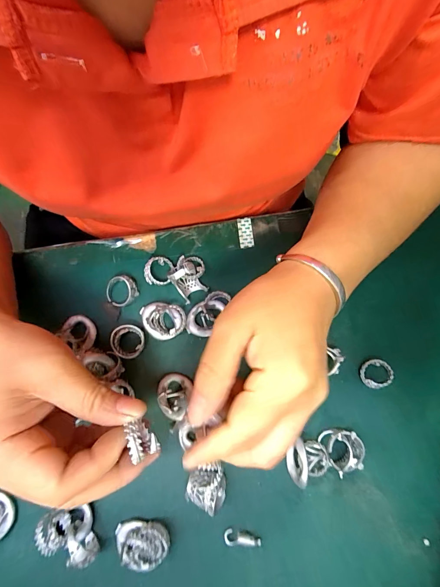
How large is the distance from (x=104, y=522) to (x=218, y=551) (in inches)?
3.39

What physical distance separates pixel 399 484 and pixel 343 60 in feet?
0.918

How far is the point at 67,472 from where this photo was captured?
0.488 ft

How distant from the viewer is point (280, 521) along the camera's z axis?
236mm

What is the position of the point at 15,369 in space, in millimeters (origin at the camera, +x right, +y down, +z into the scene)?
(-101, 37, 158)

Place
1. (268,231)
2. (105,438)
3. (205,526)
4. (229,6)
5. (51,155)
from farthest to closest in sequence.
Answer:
1. (268,231)
2. (205,526)
3. (51,155)
4. (105,438)
5. (229,6)

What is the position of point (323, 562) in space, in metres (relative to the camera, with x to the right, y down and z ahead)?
(0.073, 0.191, 0.227)

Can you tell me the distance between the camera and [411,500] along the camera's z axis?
0.773 ft

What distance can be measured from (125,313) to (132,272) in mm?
37

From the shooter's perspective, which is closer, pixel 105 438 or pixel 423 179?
pixel 105 438

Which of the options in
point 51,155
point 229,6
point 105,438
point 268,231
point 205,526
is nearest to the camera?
point 229,6

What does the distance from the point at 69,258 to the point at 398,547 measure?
13.48 inches

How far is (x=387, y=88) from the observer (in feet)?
0.615

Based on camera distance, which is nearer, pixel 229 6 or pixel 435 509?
pixel 229 6

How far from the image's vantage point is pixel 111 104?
0.615 feet

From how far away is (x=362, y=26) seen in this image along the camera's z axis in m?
0.145

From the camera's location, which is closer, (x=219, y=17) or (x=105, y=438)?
(x=219, y=17)

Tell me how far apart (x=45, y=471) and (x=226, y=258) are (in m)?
0.198

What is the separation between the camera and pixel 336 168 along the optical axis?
0.851 feet

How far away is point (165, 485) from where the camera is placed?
0.790 feet

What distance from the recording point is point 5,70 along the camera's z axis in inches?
6.34

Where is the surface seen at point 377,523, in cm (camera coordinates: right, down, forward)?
(11.5, 16.8, 23.4)

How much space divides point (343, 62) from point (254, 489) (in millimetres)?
279
